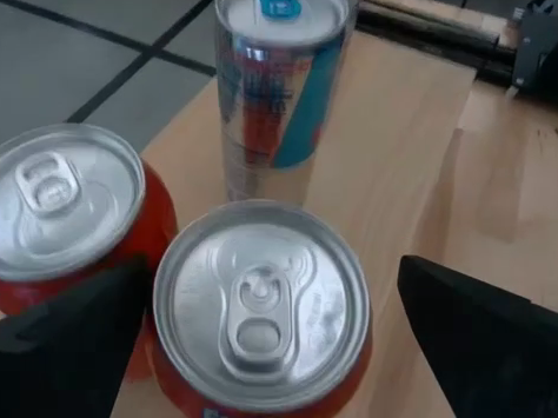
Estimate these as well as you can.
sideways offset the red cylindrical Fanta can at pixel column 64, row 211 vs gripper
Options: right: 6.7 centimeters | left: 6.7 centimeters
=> left: 6.7 centimeters
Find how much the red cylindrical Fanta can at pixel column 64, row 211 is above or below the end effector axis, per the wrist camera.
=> Up: 1.5 centimeters.
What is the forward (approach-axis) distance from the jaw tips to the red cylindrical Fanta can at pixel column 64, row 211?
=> 1.3 centimeters.
